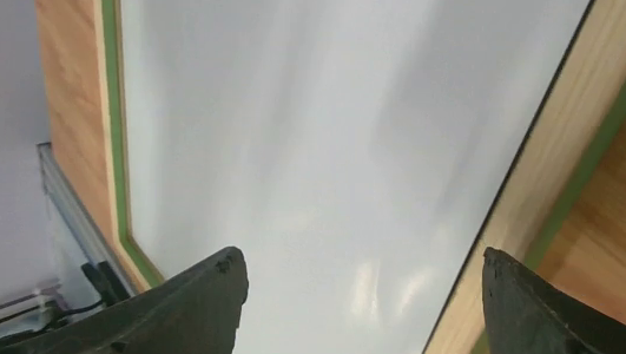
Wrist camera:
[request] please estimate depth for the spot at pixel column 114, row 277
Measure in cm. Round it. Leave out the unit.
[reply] 59
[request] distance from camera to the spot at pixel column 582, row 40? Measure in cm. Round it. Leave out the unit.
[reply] 12
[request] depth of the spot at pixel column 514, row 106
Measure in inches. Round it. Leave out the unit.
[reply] 6
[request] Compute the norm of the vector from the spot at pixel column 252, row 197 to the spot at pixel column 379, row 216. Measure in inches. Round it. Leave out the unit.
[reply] 4
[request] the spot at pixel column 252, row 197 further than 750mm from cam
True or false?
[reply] False
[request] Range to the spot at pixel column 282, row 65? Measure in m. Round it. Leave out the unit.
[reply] 0.25
